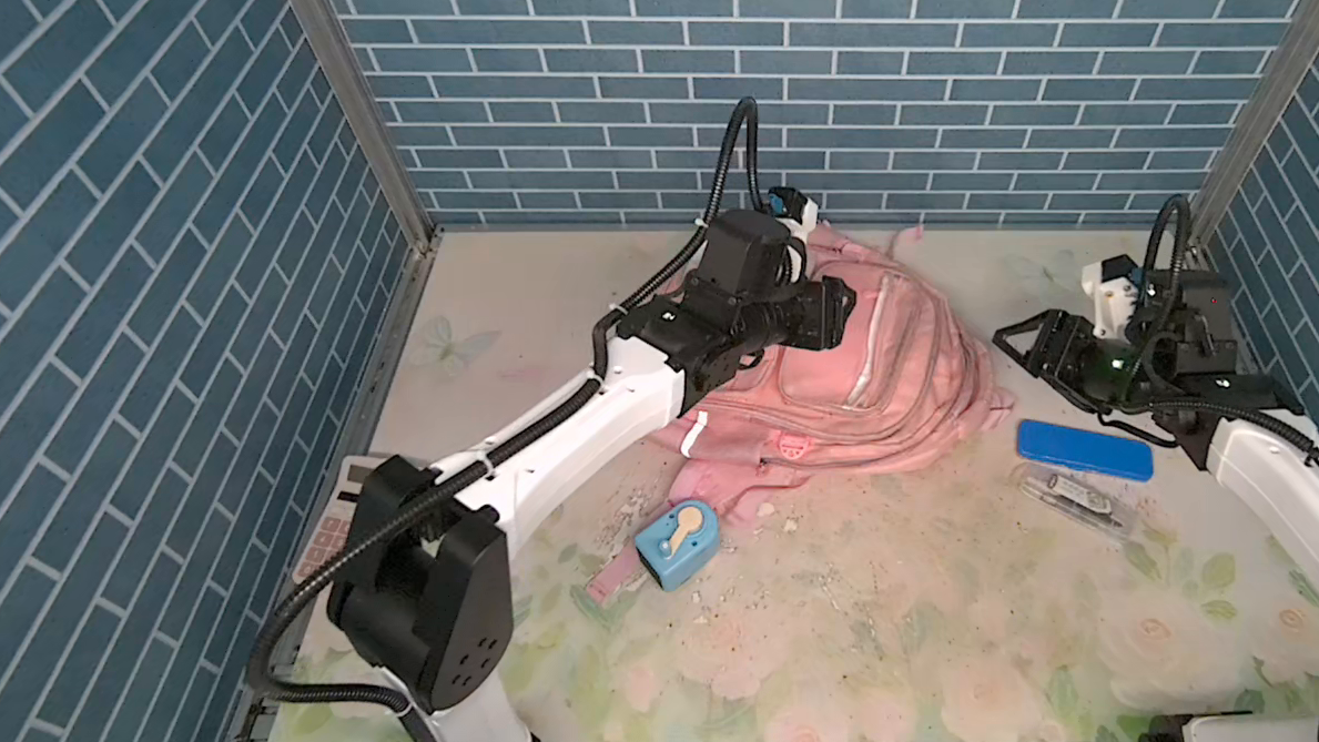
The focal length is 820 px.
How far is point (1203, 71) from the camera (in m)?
1.066
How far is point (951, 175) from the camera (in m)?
1.198
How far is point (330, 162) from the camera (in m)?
1.032
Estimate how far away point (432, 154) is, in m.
1.172
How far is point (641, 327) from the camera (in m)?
0.613
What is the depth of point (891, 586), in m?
0.894
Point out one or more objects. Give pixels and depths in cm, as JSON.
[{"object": "blue pencil sharpener with crank", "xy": [682, 539], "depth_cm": 84.7}]
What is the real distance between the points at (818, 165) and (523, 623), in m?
0.709
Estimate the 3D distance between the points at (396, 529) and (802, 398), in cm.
57.8
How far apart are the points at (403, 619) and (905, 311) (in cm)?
67.4
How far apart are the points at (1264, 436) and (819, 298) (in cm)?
36.0
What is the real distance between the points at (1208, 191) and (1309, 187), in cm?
20.6
